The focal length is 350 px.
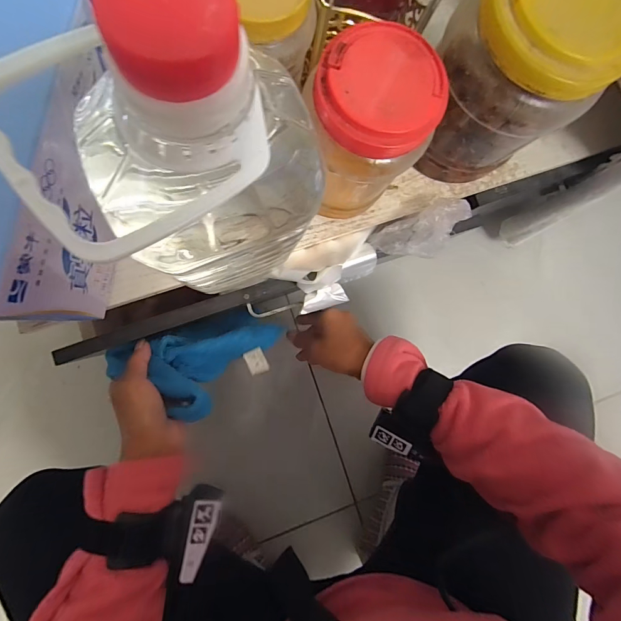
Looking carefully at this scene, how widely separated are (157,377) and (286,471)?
0.374 m

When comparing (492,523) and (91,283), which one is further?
(492,523)

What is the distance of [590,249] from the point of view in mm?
696

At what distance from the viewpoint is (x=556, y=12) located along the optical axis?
0.217m

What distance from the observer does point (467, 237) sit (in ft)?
2.230

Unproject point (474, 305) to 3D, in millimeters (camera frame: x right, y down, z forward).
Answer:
(303, -14, 668)

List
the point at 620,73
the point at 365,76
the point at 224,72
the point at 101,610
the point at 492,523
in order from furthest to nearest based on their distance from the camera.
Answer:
the point at 492,523
the point at 101,610
the point at 620,73
the point at 365,76
the point at 224,72

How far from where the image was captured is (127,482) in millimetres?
303

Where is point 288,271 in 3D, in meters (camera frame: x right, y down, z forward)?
(-0.023, -0.043, 0.369)

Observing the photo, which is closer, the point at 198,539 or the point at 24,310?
the point at 24,310

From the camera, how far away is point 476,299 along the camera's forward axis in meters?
0.671

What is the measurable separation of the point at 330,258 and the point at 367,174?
5.09 inches

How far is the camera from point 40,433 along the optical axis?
605 millimetres

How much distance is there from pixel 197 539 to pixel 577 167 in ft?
1.885

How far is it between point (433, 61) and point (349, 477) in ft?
2.075

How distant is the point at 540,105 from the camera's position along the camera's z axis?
0.821 feet

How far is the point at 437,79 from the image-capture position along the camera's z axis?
22.2 cm

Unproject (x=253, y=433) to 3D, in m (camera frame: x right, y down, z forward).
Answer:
(-0.101, 0.208, 0.632)

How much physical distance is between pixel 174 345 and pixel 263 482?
0.367 m

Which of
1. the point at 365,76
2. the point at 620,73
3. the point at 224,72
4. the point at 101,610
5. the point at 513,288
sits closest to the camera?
the point at 224,72

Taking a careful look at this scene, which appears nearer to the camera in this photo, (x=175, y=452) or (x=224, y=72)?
(x=224, y=72)

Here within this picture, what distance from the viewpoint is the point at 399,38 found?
0.709ft

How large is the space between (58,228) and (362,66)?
0.651ft
